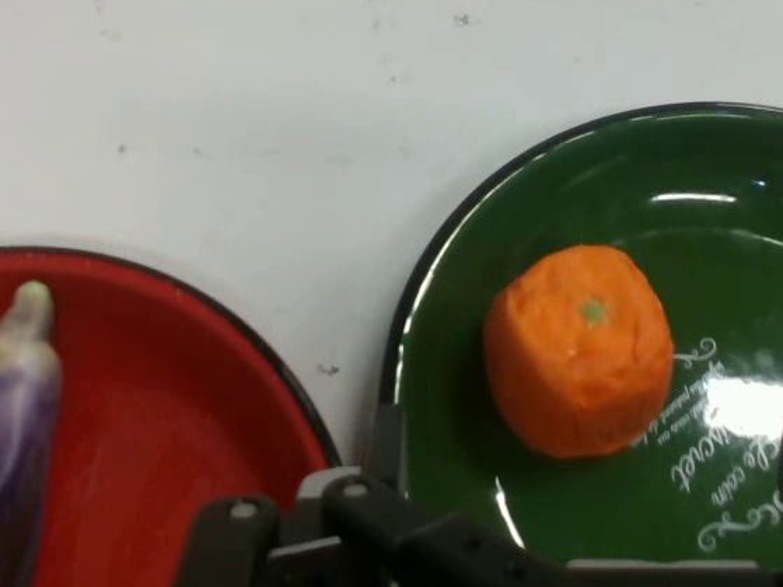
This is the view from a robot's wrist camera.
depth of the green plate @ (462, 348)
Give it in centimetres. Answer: 28.4cm
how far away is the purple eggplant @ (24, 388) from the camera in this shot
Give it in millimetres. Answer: 262mm
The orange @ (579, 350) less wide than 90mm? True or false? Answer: True
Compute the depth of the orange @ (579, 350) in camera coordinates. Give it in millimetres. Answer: 243mm
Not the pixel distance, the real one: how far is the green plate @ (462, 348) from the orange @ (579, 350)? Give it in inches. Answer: 2.1in
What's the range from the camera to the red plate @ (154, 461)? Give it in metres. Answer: 0.280m
